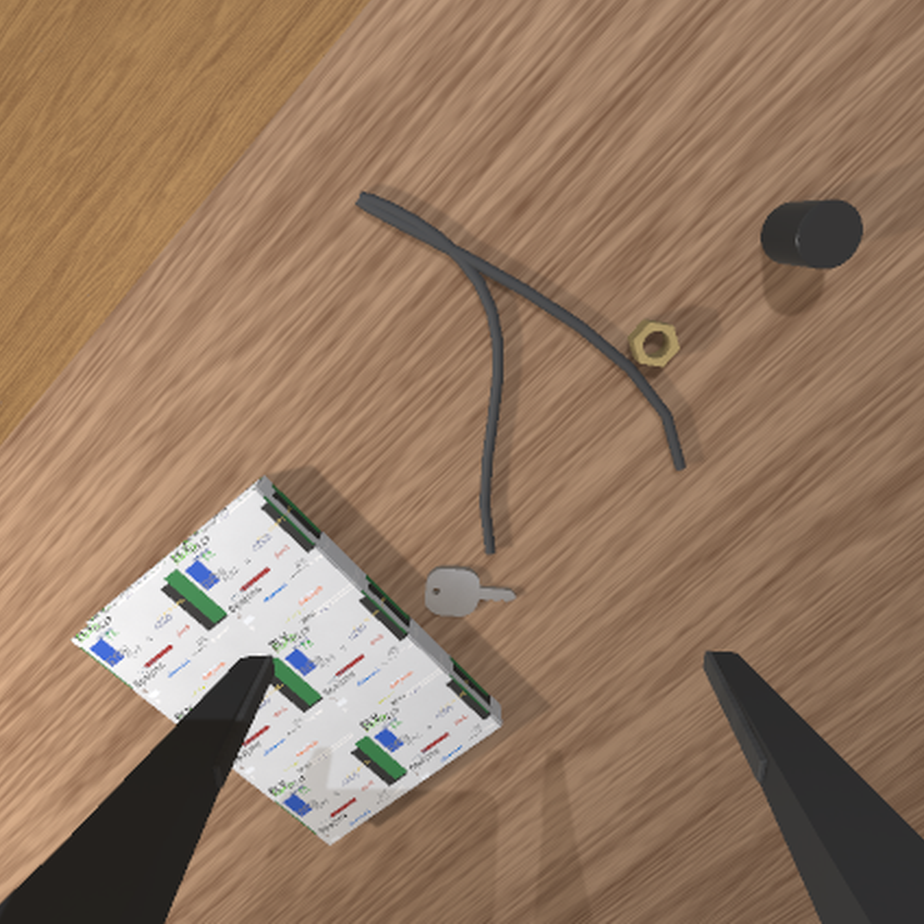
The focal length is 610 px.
Prompt: Q: lateral offset of the nut at (663, 351) from the end effector's fingertips. Round it. Answer in a sentence.
Response: To line the gripper up with the nut at (663, 351), it needs to move 8 centimetres to the right.

Prompt: Euclidean distance, fingertips → the cylinder at (811, 234)? Round it. Answer in a sentence.
Response: The gap between the jaw tips and the cylinder at (811, 234) is about 22 centimetres.

Prompt: gripper axis vs the point at (650, 508): inside 4.6 centimetres? Yes or no?
Response: no

Prompt: Should the hand be moved left or right to match up with the book at (330, 650)? Answer in a sentence.
Response: To line up with the book at (330, 650), the gripper must shift left.

